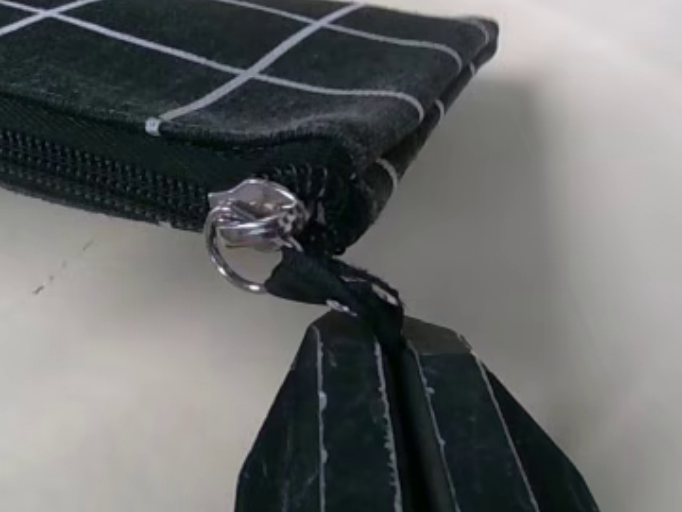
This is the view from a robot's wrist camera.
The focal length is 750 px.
1. How far does the camera sit from the short black pull strap @ (354,288)?
The depth is 85 mm.
2. How far does the camera sit from point (537,114)?
The depth is 215 mm.
3. How far does the camera sit from point (631,2)?
The depth is 242 mm.
4. How far does the camera sit from point (261,178)?
The depth is 94 mm.
5. How far does the camera sit from point (614,305)?
The depth is 179 mm.
6. How far does the camera sit from point (125,382)?
The depth is 173 mm.
